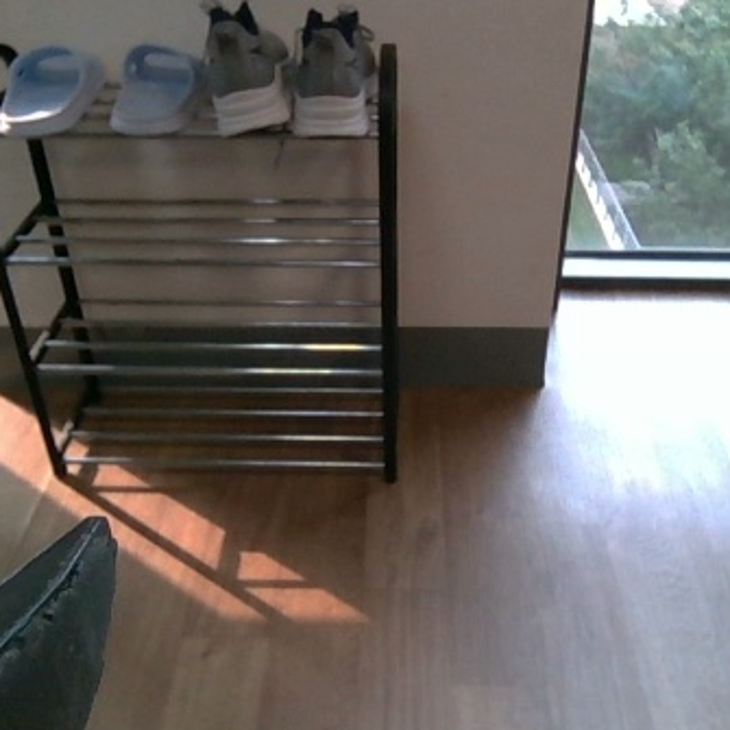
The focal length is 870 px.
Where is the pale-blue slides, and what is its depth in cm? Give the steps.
Location: (46, 90)
Edges: (6, 85), (91, 106)
Size in pixels = √((91 - 6)² + (106 - 85)²) = 88 px
True size ≈ 9.8 cm
Distance = focal length · true size / size in pixels = 870 · 9.8 / 88 = 96.9 cm
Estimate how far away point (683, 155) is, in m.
1.585
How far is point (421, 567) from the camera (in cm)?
109.1
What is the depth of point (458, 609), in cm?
103.6
